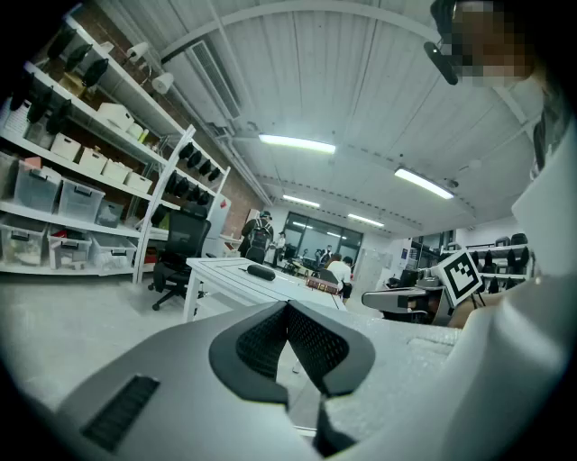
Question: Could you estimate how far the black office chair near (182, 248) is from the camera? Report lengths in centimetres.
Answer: 136 cm

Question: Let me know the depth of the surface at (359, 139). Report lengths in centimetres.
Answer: 176 cm

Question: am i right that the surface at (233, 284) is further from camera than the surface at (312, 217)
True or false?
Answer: False

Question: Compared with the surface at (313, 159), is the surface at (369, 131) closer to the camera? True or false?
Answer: True

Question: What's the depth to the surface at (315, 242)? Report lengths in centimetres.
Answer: 500 cm

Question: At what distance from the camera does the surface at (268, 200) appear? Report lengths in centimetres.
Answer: 499 cm

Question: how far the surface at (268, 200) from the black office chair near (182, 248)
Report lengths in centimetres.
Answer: 391 cm

